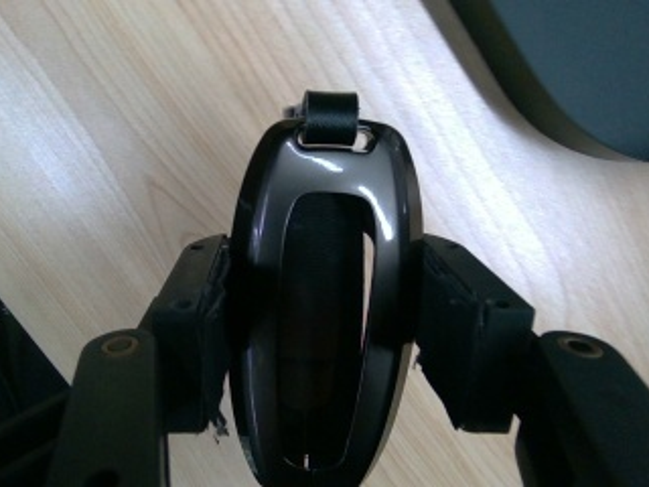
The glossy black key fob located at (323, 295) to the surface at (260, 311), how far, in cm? About 1.4 cm.
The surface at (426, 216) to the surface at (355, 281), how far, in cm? About 12.2 cm.
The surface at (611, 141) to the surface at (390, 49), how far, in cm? About 10.6 cm.
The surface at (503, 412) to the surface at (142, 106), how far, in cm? About 18.3 cm.
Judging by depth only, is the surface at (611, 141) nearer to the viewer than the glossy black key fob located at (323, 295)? No.
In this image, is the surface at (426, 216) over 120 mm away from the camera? Yes.
